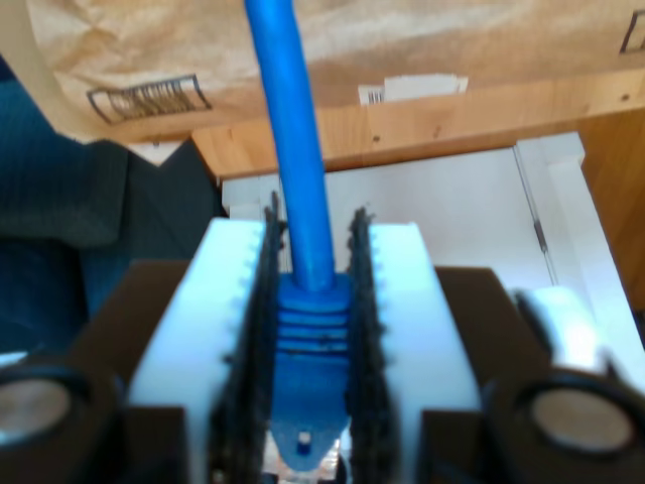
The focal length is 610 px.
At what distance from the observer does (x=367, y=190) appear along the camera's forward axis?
2.02 meters

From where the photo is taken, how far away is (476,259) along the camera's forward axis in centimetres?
183.6

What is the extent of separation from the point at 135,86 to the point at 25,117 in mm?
599

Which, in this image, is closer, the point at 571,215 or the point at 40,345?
the point at 40,345

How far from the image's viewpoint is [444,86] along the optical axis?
426mm

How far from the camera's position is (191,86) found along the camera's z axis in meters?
0.37

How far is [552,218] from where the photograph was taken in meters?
1.89

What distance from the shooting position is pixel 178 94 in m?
0.38

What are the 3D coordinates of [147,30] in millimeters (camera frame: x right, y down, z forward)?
(-101, -116, 344)

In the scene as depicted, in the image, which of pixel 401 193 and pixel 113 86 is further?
pixel 401 193

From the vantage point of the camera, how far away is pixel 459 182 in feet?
6.61

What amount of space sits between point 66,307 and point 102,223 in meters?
0.14

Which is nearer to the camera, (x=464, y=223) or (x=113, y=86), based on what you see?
(x=113, y=86)

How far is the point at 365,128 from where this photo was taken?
62.2 cm

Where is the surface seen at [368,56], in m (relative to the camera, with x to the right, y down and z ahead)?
(0.024, -0.114, 0.384)

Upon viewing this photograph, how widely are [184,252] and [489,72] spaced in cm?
85.1

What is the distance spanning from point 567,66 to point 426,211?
1.55 m

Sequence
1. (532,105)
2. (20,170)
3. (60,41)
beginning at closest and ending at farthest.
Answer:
(60,41) → (532,105) → (20,170)

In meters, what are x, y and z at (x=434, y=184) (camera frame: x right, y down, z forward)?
(0.345, -0.184, 2.016)

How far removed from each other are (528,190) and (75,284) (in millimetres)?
1481

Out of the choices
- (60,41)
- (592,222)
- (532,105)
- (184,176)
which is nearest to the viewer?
(60,41)

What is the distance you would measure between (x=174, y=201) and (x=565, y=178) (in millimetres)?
1340

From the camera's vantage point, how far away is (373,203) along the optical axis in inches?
78.31
